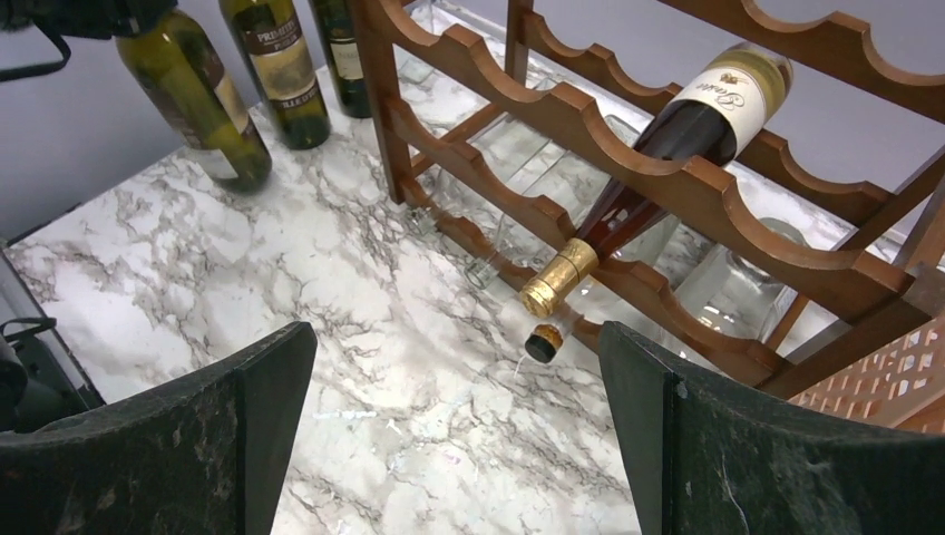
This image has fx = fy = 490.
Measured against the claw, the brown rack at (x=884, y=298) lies right.
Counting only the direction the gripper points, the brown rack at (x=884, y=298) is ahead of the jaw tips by 5.6 centimetres.
